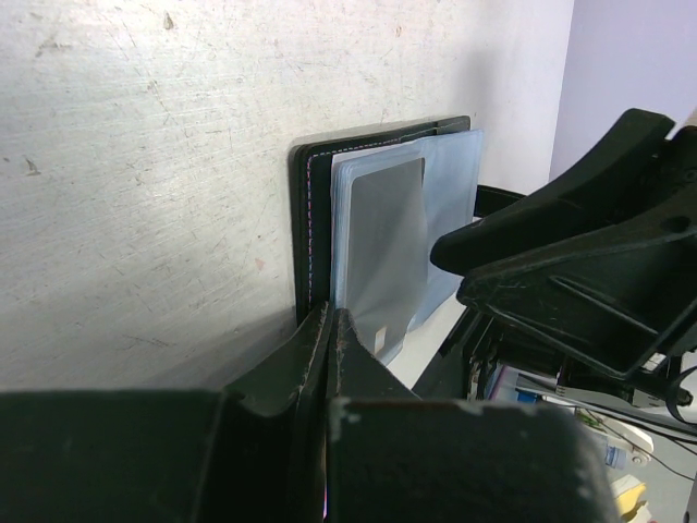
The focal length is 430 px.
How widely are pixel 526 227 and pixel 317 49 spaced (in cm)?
12.4

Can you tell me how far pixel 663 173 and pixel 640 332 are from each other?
7.5 centimetres

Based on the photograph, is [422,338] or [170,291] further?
[422,338]

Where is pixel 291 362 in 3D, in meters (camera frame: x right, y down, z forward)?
(-0.012, 0.021, 0.093)

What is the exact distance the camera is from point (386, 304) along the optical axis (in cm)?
18.2

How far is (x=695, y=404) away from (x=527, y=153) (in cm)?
26.1

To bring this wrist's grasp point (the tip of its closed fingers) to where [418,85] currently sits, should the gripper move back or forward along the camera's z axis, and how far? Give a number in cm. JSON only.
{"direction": "forward", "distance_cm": 3.9}

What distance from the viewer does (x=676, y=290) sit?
0.16 metres

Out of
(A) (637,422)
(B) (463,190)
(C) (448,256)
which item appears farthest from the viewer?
(A) (637,422)

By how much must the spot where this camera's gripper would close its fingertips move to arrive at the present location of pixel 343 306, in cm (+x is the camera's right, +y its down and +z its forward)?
(0.4, -0.3, 0.1)

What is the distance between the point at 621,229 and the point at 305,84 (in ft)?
0.42

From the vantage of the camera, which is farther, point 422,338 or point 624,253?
point 422,338

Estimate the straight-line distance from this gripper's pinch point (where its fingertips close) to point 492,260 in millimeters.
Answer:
92

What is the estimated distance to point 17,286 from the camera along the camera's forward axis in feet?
0.23

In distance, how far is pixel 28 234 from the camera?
0.234 ft

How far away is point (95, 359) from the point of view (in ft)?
0.28

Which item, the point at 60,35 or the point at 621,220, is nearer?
the point at 60,35

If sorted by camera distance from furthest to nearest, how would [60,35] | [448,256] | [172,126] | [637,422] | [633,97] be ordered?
1. [637,422]
2. [633,97]
3. [448,256]
4. [172,126]
5. [60,35]

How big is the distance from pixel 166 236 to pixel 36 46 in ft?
0.13

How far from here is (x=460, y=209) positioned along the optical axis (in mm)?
242

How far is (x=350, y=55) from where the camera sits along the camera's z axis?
14.0cm

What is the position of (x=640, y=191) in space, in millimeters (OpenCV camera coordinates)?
(138, -35, 198)

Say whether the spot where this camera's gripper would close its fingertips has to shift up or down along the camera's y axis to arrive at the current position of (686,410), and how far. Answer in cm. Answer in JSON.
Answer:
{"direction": "down", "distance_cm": 9.4}

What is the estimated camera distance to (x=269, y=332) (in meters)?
0.13

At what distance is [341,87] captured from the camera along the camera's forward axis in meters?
0.14

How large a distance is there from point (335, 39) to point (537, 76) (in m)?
0.35

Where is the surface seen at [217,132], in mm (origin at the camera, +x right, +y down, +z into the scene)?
(-30, -32, 100)
